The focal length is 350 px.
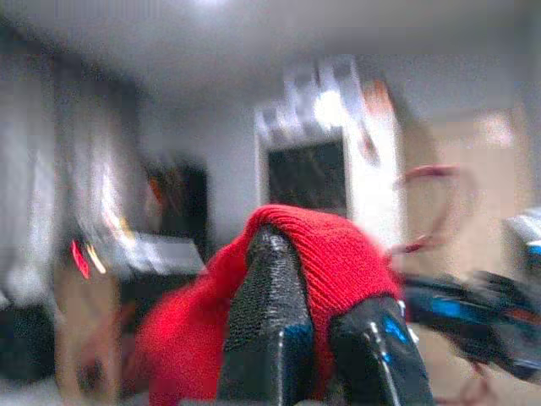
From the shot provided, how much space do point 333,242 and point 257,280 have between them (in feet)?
0.057

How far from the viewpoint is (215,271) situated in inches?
4.22

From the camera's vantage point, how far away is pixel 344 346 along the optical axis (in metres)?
0.061

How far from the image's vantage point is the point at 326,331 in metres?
0.063

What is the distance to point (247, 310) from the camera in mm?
63

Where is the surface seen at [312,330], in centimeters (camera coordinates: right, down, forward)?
(0.7, 2.3, 6.3)

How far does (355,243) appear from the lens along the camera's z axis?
7.2cm

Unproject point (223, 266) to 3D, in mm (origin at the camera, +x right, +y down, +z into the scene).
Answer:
(-15, 19, 104)

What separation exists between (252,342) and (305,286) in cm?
1.5

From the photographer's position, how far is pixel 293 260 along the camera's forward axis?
2.72 inches

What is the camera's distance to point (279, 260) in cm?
6.8

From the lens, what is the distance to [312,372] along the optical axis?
6.3 cm

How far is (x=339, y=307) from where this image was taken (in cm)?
6.3

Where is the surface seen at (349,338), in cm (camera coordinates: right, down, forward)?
(1.3, 2.4, 6.0)

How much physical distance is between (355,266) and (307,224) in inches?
0.50
